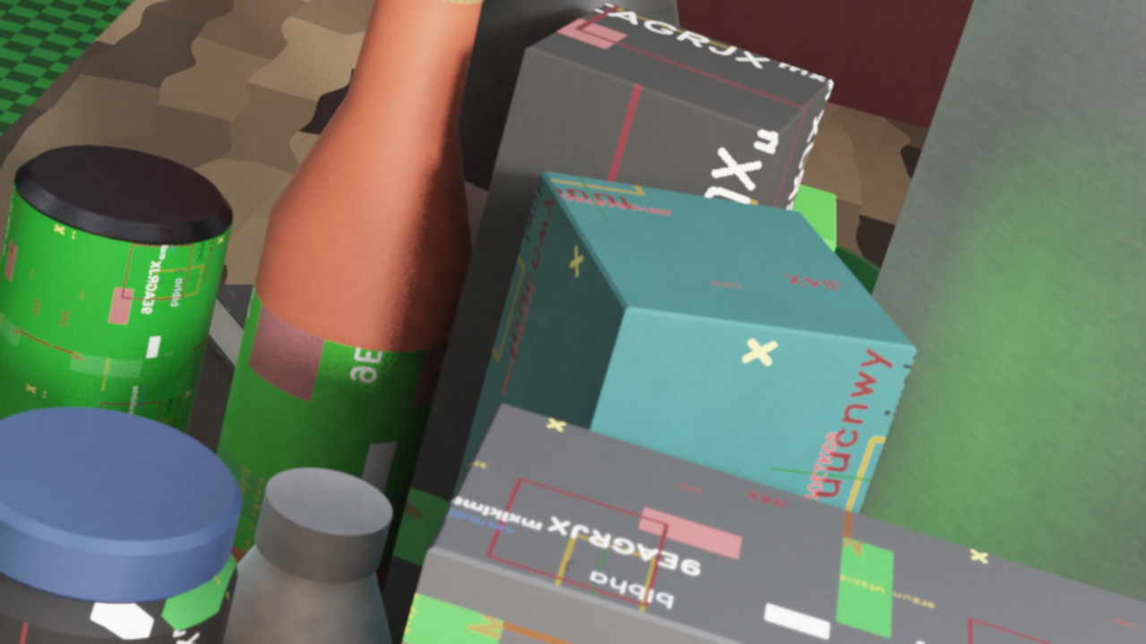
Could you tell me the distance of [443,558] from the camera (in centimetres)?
35.5

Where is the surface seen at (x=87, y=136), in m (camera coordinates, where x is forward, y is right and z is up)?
(1.002, -0.230, 0.088)

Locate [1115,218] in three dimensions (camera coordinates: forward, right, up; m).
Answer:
(0.588, 0.151, 0.029)

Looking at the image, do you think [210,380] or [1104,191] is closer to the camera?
[1104,191]

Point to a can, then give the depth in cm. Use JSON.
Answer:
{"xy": [108, 283], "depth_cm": 61.9}

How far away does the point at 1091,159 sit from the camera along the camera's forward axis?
0.598 metres

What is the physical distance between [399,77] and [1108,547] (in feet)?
0.768

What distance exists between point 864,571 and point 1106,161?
24.4 centimetres

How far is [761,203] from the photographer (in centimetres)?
53.3

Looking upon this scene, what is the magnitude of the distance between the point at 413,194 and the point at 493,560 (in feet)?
0.804

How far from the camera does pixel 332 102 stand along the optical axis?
1.138 meters

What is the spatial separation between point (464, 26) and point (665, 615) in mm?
264

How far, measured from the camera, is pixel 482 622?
358 mm

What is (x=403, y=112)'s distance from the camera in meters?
0.582

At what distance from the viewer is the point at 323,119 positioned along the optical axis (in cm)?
111.0

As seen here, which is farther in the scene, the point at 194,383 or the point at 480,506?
the point at 194,383

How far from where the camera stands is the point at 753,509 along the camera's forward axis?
1.307 ft

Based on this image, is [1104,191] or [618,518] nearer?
[618,518]
